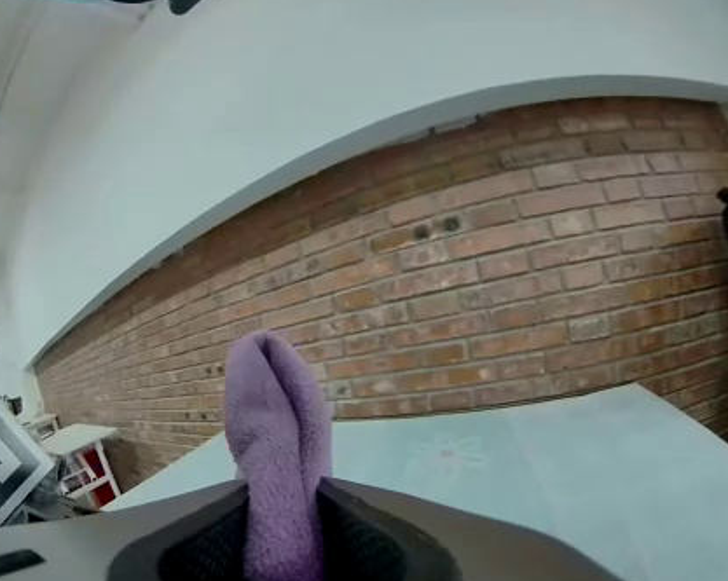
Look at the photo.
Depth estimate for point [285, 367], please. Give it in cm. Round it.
10 cm.
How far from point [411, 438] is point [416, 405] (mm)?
124 mm.
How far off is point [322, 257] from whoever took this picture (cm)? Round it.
70 cm.
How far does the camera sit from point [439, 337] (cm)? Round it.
63 cm.
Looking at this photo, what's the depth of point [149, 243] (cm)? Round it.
68 cm.
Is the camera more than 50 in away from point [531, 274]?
No.
